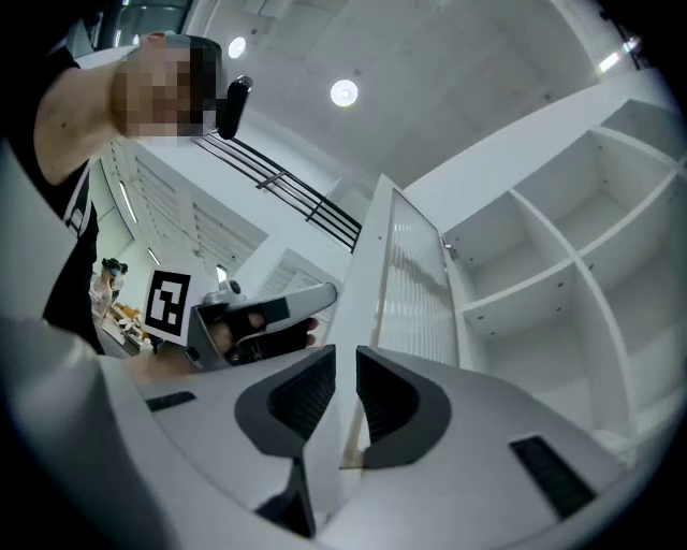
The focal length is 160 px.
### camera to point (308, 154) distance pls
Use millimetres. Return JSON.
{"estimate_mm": 3433}

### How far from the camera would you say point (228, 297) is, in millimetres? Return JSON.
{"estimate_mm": 143}

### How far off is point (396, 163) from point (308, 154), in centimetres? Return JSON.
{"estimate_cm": 222.8}

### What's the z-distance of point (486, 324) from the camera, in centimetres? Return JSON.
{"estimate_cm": 32.7}

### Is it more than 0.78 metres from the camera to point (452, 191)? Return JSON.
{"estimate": true}

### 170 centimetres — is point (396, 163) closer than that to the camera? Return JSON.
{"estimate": false}

